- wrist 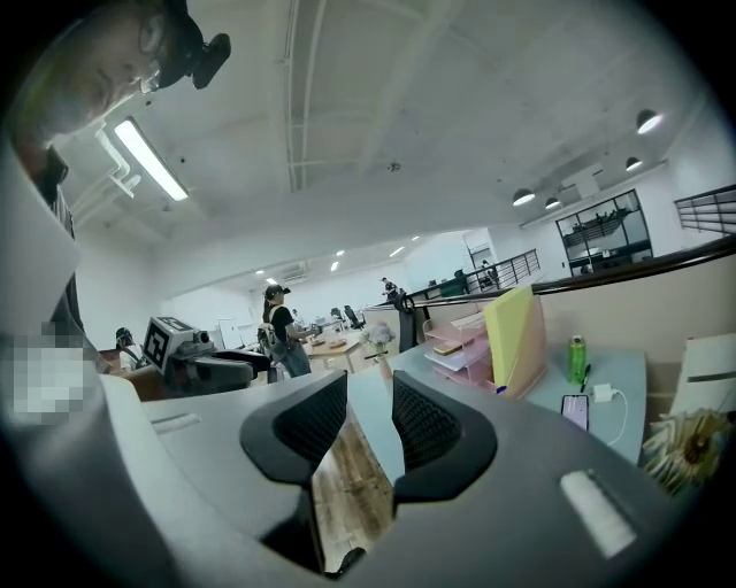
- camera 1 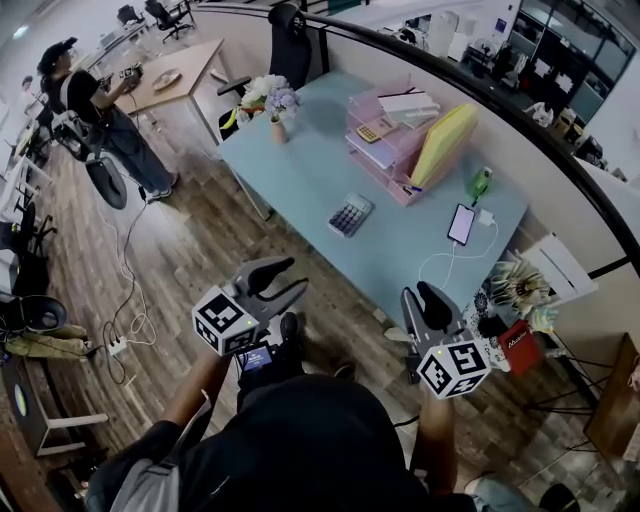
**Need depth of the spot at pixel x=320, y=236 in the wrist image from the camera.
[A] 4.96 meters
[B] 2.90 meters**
B

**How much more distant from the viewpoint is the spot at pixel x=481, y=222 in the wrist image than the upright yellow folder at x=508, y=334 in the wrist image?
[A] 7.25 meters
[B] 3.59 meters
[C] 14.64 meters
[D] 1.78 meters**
B

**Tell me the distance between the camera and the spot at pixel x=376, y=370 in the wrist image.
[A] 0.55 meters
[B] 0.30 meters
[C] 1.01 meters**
C

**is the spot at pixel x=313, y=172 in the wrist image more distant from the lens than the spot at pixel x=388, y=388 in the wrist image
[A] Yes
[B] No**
A

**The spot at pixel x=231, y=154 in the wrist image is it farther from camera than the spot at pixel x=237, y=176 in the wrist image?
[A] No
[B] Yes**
A

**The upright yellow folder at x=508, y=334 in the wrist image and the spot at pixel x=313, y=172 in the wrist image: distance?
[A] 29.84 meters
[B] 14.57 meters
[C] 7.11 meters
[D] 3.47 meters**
D

